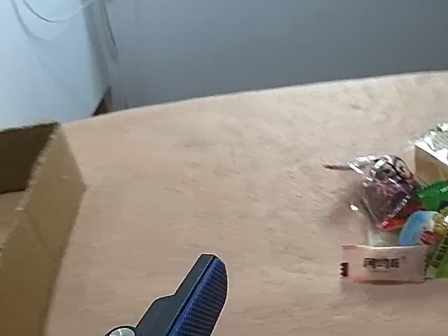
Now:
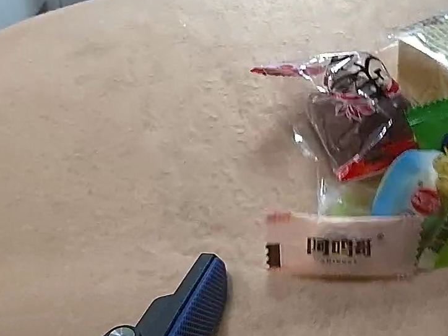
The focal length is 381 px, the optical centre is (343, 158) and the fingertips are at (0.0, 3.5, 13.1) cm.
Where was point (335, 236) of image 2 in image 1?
[379, 257]
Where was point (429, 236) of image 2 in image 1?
[431, 258]
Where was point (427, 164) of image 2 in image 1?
[428, 218]
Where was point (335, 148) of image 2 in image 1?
[377, 212]
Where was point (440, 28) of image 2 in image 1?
[441, 135]
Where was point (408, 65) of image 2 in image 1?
[420, 161]
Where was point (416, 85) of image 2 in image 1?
[425, 173]
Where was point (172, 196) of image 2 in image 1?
[278, 241]
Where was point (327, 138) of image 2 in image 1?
[372, 207]
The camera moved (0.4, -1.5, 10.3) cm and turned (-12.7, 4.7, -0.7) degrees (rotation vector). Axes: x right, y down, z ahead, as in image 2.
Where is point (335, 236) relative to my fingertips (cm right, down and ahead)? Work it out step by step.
Match in image 1: (379, 257)
Lens distortion: too large to triangulate
Depth: about 11.4 cm
Right of the camera = (x - centre x) * depth / focal length = (335 - 343) * 11.4 / 381 = -0.2 cm
Down from the camera = (y - centre y) * depth / focal length = (236 - 158) * 11.4 / 381 = 2.3 cm
From the fingertips = (right, down, depth) - fingertips = (-0.2, 2.3, 11.4) - (0.0, 3.5, 13.1) = (-0.2, -1.2, -1.7) cm
Would closing now pinch that exact spot? maybe
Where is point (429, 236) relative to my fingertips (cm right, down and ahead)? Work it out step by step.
Match in image 1: (431, 258)
Lens distortion: too large to triangulate
Depth: about 11.9 cm
Right of the camera = (x - centre x) * depth / focal length = (429 - 343) * 11.9 / 381 = 2.7 cm
Down from the camera = (y - centre y) * depth / focal length = (236 - 158) * 11.9 / 381 = 2.4 cm
From the fingertips = (right, down, depth) - fingertips = (2.7, 2.4, 11.9) - (0.0, 3.5, 13.1) = (2.7, -1.1, -1.2) cm
Would closing now pinch that exact spot? maybe
